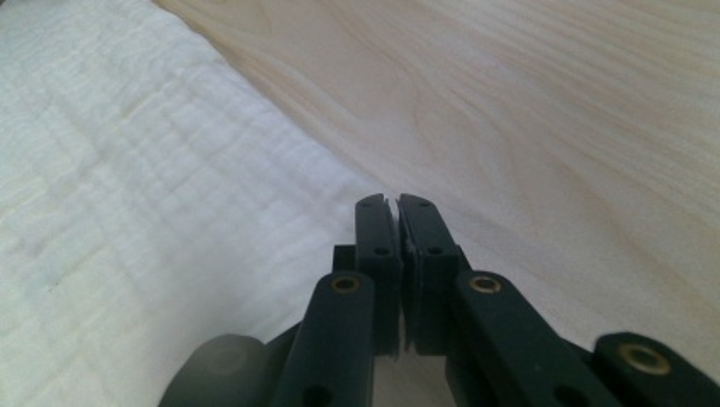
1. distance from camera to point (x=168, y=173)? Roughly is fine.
0.14 meters
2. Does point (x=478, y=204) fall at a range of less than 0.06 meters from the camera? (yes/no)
no
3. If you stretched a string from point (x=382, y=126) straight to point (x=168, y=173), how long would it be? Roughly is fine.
0.09 meters
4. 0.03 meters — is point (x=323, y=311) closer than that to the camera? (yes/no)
no
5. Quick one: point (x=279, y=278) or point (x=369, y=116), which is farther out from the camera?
point (x=369, y=116)
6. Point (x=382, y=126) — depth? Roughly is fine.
0.14 meters
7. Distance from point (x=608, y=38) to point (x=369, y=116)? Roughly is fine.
0.09 meters
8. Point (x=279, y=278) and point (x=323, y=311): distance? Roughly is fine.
0.04 meters
